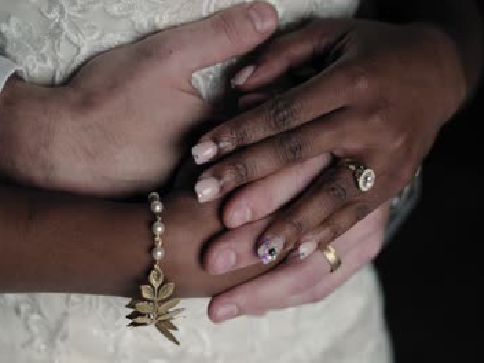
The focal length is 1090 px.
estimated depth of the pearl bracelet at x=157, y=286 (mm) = 655
